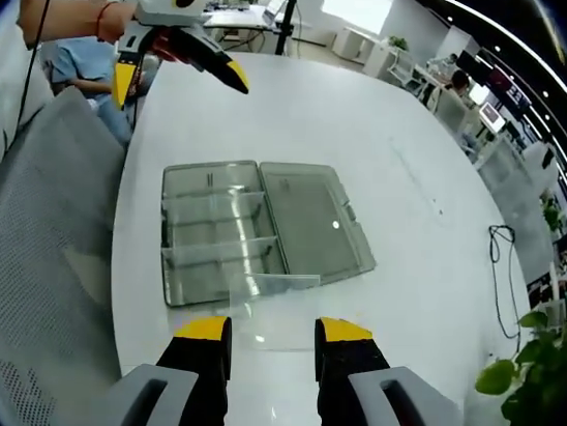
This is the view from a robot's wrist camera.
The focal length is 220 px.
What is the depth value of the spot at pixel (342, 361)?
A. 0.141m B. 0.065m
B
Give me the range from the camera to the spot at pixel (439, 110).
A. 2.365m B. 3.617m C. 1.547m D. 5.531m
C
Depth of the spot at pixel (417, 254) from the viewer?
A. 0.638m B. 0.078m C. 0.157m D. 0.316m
D
